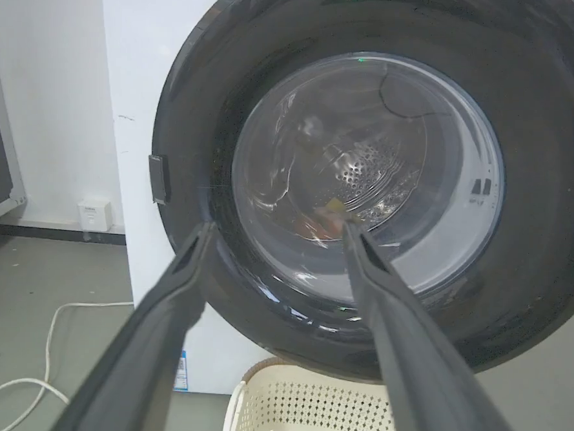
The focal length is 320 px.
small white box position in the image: (95, 217)
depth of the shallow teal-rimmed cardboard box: Not visible.
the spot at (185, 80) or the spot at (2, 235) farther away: The spot at (2, 235).
